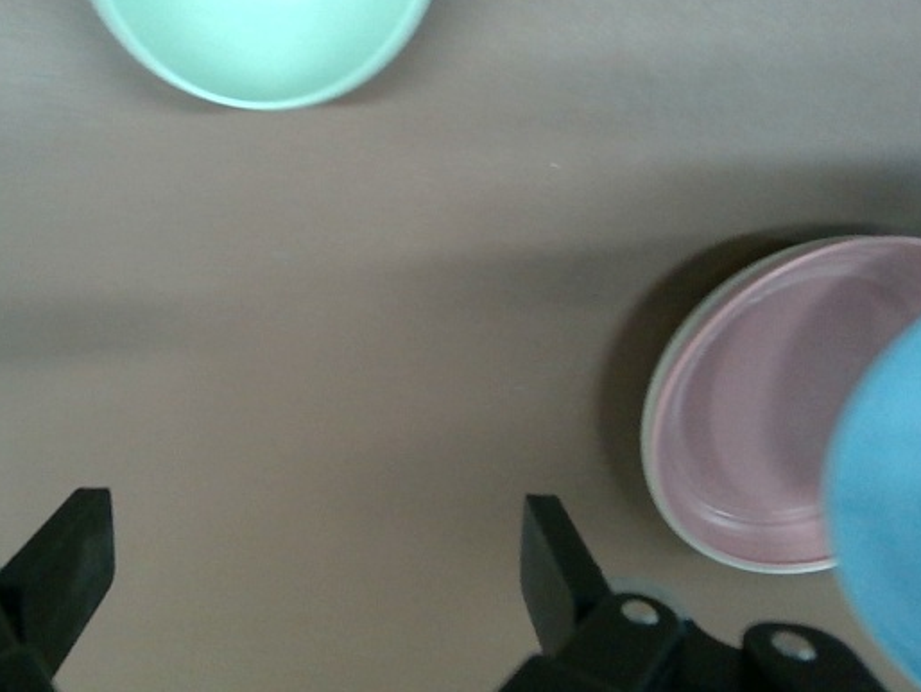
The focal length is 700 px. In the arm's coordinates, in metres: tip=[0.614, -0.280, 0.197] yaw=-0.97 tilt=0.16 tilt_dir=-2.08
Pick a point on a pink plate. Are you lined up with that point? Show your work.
Pink plate: pixel (757, 377)
Going straight down, the gripper lands at: (313, 304)
Offset right in the image ≈ 0.237 m
Offset up in the image ≈ -0.049 m
Image right, in the arm's axes = (cos(yaw), sin(yaw)) = (cos(-0.97), sin(-0.97)) = (0.565, -0.825)
Image up, in the arm's axes = (-sin(yaw), cos(yaw)) = (0.825, 0.565)
Move = offset right × image right + offset up × image up = 0.237 × (0.565, -0.825) + (-0.049) × (0.825, 0.565) = (0.093, -0.223) m
Target = tip + move = (0.614, -0.280) + (0.093, -0.223) = (0.707, -0.503) m
Distance to move = √(0.093² + (-0.223)²) = 0.242 m
Lined up (within 0.02 m)? 0.242 ≥ 0.02, so no
